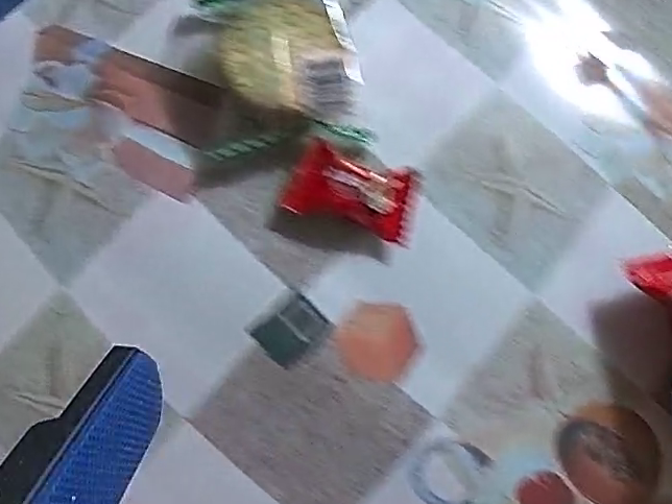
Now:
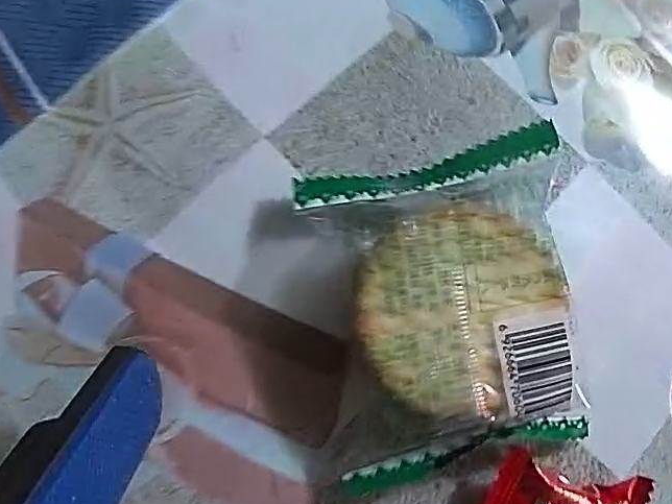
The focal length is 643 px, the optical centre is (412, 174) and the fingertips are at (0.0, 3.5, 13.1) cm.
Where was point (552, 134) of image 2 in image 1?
out of view
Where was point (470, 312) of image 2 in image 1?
[284, 51]
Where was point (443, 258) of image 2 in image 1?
[269, 23]
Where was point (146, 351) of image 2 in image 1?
[105, 97]
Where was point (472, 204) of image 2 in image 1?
out of view
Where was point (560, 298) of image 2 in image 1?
[340, 47]
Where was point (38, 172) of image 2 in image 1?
[48, 12]
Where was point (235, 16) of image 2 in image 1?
out of view
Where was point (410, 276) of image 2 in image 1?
[250, 32]
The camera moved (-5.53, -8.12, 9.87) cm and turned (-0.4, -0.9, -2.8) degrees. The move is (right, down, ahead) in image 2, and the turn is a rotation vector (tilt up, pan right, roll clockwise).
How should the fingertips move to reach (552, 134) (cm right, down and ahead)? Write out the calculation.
In image 1: out of view, so can't triangulate
Depth by eye ≈ 16.1 cm
Right of the camera = (x − centre x) × depth ÷ focal length = (552 − 412) × 16.1 ÷ 643 = 3.5 cm
Down from the camera = (y − centre y) × depth ÷ focal length = (134 − 174) × 16.1 ÷ 643 = -1.0 cm
Offset = (right, down, depth) − fingertips = (3.5, -1.0, 16.1) − (0.0, 3.5, 13.1) = (3.5, -4.5, 3.0) cm
Would the fingertips close on that exact spot? no
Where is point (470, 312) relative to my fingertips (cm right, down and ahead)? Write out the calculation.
In image 1: (284, 51)
Lens distortion: small
With the camera's turn undone = (284, 51) rotated by (0.4, 0.9, 2.8) degrees = (301, 41)
Disparity in y = 41 − 312 = -271 px
Pixels from centre = 41 − 174 = -133 px
Depth = (focal length × move down − pixels from centre × move ahead) ÷ disparity = (643 × (-8.12) − (-133) × 9.87) ÷ (-271) = (-5221.16 − (-1312.71)) ÷ (-271) = -3908.45 ÷ (-271) = 14.4 cm
Right of the camera = (x − centre x) × depth ÷ focal length = (470 − 412) × 14.4 ÷ 643 = 1.3 cm
Down from the camera = (y − centre y) × depth ÷ focal length = (312 − 174) × 14.4 ÷ 643 = 3.1 cm
Offset = (right, down, depth) − fingertips = (1.3, 3.1, 14.4) − (0.0, 3.5, 13.1) = (1.3, -0.4, 1.3) cm
Would the fingertips close on that exact spot? maybe
